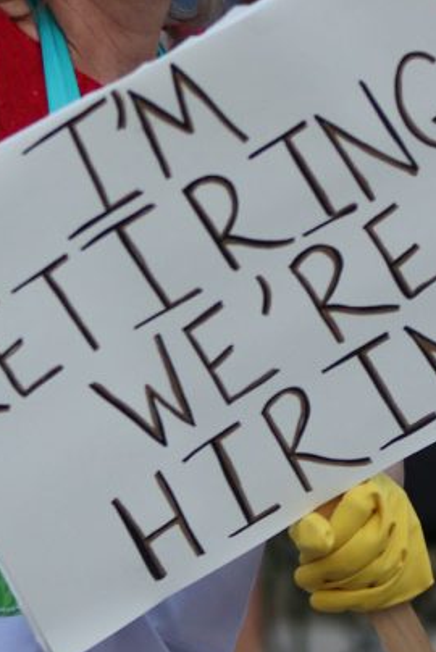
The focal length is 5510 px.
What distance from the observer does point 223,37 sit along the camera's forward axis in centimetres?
486

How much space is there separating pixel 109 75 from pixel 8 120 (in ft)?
0.95

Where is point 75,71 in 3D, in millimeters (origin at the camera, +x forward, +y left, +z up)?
(5200, 135, 240)

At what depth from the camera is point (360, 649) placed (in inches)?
467

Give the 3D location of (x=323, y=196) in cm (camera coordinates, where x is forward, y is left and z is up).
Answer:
(498, -10, 12)

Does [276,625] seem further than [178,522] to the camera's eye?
Yes

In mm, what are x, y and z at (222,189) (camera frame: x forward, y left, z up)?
(4910, -4, 122)

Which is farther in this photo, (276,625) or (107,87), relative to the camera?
(276,625)

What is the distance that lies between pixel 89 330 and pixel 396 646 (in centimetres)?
50

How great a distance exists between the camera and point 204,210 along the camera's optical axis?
4899mm

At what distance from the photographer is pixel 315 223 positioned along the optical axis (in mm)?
4988

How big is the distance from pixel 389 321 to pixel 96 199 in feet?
1.22

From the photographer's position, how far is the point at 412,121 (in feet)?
16.4

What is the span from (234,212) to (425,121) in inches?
8.3

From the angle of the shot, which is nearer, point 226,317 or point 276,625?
point 226,317

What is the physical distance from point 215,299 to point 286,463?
17 centimetres

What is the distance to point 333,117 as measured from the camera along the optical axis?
496 cm

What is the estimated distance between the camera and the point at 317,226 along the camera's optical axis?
4988mm

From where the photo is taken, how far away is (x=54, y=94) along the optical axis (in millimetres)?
5109

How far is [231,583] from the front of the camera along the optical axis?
5207 mm

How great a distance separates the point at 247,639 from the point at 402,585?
5.93 meters
